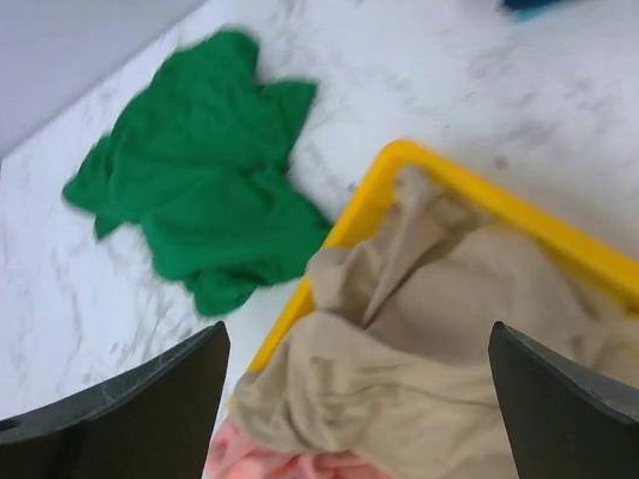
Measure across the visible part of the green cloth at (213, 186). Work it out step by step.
Physical size ≈ 21.7 cm
Endpoints: (154, 268), (292, 80)
Size in pixels = sqrt((292 - 154)^2 + (268 - 80)^2) = 233 px
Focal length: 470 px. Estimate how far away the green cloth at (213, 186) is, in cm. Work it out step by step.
Depth = focal length * physical size / size in pixels = 470 * 21.7 / 233 = 43.8 cm
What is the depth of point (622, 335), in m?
0.236
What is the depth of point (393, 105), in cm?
39.1
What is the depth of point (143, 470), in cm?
9.2
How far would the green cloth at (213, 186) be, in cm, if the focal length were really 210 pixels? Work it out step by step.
Depth = focal length * physical size / size in pixels = 210 * 21.7 / 233 = 19.6 cm
